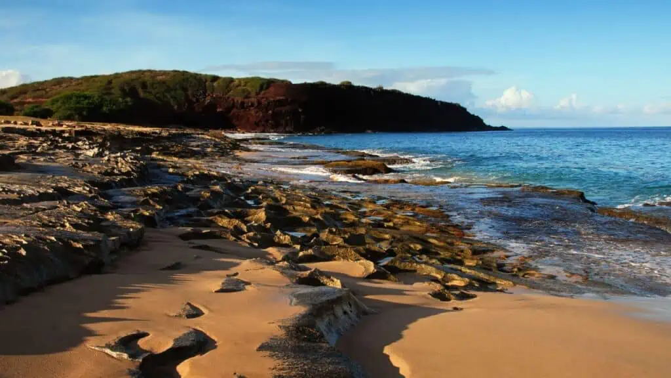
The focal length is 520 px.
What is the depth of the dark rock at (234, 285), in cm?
466.0
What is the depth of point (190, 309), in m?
3.930
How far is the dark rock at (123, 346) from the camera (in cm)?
313.5
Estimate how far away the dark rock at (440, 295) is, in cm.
552.3
